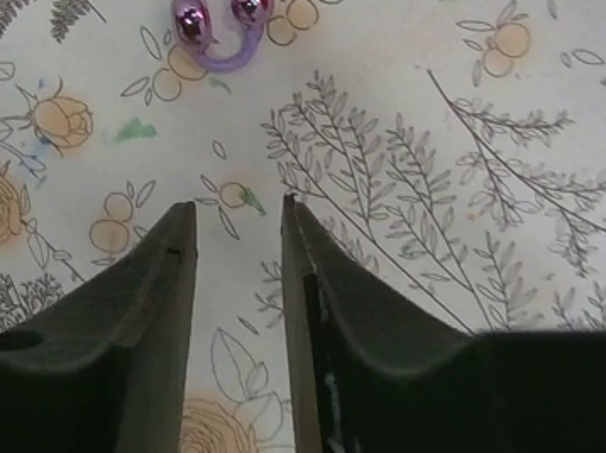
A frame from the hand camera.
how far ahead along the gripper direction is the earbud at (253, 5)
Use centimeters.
About 6.8 cm
